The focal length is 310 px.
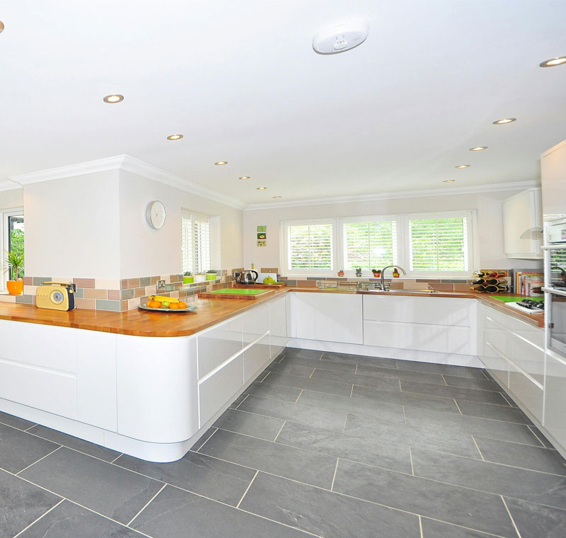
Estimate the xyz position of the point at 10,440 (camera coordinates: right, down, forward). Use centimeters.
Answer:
(-190, 119, 214)

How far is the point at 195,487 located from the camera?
1710 millimetres

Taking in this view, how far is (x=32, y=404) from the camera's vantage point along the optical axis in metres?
2.28

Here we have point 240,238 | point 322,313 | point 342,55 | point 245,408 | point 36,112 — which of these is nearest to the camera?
point 342,55

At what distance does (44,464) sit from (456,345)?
384 cm

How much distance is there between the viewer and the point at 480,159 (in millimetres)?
2846

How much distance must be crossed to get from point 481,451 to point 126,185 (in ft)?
11.0

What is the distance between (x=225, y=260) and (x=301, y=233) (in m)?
1.24

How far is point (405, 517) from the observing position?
1.50 metres

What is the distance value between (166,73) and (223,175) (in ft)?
5.86

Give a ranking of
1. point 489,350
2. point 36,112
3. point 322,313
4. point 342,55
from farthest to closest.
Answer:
1. point 322,313
2. point 489,350
3. point 36,112
4. point 342,55

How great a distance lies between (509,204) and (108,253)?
434cm

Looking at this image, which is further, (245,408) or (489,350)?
(489,350)

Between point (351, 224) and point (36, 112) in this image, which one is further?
point (351, 224)

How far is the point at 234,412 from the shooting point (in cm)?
254

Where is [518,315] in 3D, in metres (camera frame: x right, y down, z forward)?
(1.84, 0.36, 2.40)

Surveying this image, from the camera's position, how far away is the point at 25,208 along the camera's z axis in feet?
10.1

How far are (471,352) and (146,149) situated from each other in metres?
3.86

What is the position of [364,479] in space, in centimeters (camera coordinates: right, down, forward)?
(46, 120, 176)

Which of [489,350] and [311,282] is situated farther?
[311,282]

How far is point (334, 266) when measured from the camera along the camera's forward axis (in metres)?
4.61

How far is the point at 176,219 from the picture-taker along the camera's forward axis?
11.1 ft

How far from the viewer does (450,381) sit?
10.4 ft
